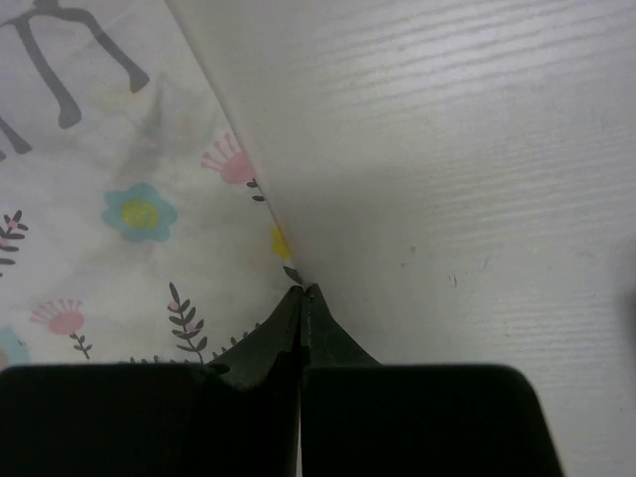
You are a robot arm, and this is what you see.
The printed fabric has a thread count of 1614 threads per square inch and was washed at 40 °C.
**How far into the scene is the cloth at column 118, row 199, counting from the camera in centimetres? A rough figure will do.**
About 15cm from the camera.

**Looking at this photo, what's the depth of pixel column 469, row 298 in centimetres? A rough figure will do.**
Somewhere near 14cm.

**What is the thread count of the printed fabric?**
1614 threads per square inch

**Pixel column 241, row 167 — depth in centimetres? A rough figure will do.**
14cm or so.

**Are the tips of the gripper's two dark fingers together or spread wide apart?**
together, nearly closed

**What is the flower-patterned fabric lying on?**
a pale wood-grain surface

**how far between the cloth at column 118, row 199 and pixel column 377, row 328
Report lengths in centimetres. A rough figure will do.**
That's roughly 11cm.

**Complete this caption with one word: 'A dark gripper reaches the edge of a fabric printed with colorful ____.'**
flowers

